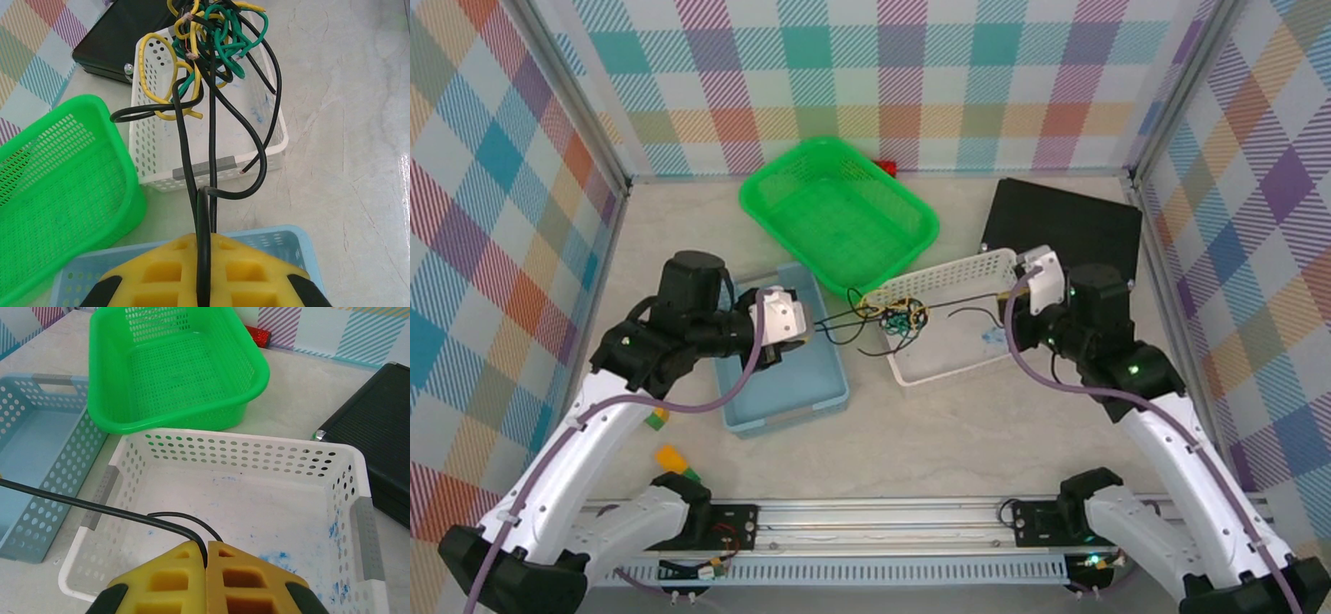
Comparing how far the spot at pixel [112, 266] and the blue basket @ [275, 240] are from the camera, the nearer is the blue basket @ [275, 240].
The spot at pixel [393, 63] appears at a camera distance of 37.2 cm.
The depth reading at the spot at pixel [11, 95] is 55.3 cm.
